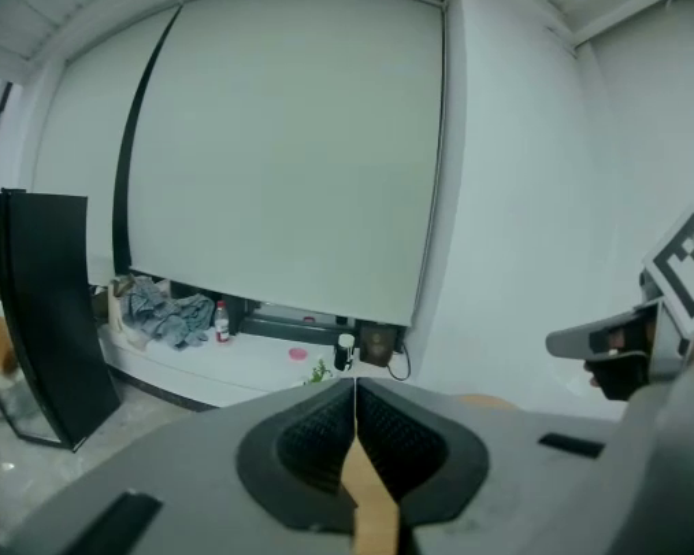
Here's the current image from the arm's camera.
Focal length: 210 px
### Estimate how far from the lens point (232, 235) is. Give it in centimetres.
87.9 centimetres

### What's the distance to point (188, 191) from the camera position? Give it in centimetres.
85.0 centimetres

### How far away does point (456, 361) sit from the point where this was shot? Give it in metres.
0.798 metres

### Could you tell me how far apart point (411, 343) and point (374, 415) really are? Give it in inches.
36.6 inches

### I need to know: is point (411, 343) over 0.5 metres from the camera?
yep

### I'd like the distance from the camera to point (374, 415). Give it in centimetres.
8.7 centimetres

